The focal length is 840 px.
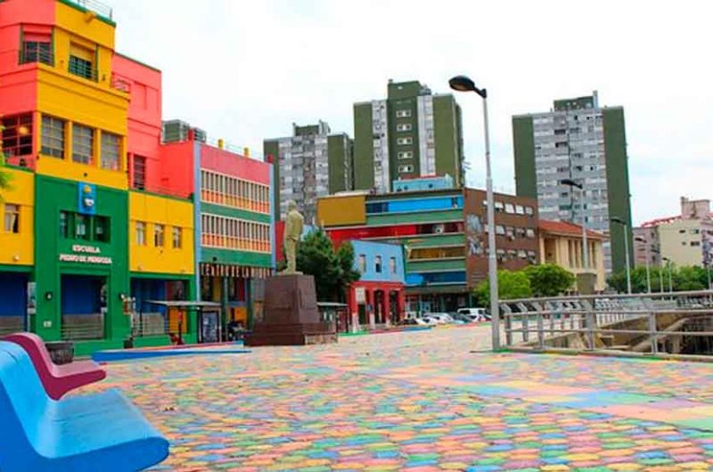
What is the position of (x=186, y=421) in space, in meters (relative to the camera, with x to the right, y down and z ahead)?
(-1.58, 1.73, 7.83)

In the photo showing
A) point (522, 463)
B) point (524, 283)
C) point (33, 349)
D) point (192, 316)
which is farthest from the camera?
point (524, 283)

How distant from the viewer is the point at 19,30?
40.8 meters

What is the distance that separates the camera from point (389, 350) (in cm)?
2177

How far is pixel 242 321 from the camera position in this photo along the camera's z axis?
5403 cm

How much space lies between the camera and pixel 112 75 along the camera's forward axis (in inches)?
1870

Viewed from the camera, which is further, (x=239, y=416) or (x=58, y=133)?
(x=58, y=133)

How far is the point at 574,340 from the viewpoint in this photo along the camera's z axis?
23.8 meters

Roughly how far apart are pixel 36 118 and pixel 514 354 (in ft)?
95.4

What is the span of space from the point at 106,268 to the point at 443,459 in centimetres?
3934

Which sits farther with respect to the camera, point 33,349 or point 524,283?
point 524,283

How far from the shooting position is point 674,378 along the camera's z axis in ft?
34.8

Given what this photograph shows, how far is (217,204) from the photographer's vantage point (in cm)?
5244

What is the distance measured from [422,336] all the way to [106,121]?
1981 cm

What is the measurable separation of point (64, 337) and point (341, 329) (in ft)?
73.1

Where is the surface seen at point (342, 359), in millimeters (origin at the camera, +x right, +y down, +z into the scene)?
(-294, 2631, 17953)

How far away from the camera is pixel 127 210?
4434cm

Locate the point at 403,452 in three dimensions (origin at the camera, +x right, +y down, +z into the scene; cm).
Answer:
(32, 147, 570)

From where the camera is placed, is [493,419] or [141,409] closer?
[493,419]

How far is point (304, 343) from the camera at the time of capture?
27.3 metres

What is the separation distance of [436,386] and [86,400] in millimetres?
5719

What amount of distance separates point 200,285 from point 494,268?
3404cm

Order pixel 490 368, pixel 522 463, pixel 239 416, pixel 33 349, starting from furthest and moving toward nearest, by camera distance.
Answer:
pixel 490 368, pixel 239 416, pixel 33 349, pixel 522 463
